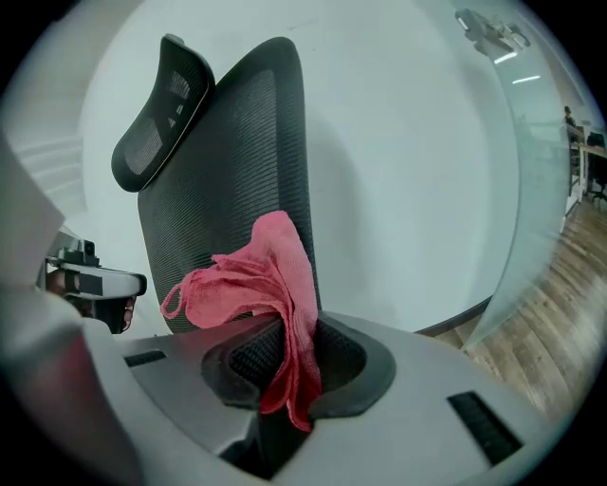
**If I'm looking through this camera, how far away is point column 228, row 157? (in mm) No need to be exact.**
about 140 mm

**point column 233, row 152 vs point column 279, row 304, which is further away**
point column 233, row 152

**what is distance of point column 266, row 184 to the camera
(in mm) No need to be exact.**
about 132 mm

**Please tell me the depth of point column 305, row 335 as seen from the camera. (in mm) No need to be exact.**
about 90 mm

**Can you tell how far point column 288, row 242 is from the camera? (in mm) No need to be exact.**
about 100 mm

**At what distance from the camera does point column 267, row 167 appear? (in mm) No need to be exact.**
about 130 mm

**Point column 279, row 304 to point column 228, row 157, how far? (in mm) No need to be exact.**
about 164 mm

